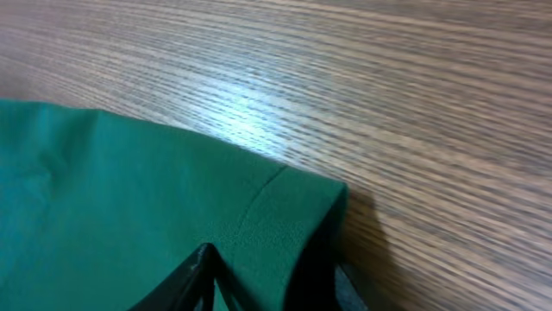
Operator: The green fabric at (x=127, y=189) within 40 mm of the fingers' ends?
Robot: No
